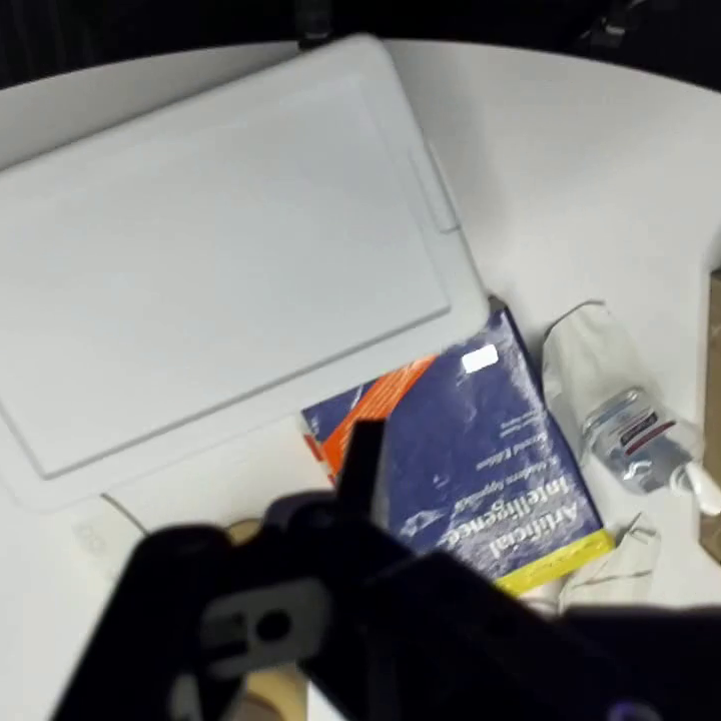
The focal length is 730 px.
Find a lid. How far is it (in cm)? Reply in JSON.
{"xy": [201, 268], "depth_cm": 45.8}
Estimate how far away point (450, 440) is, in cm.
59.6
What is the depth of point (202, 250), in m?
0.456
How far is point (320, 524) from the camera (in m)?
0.113
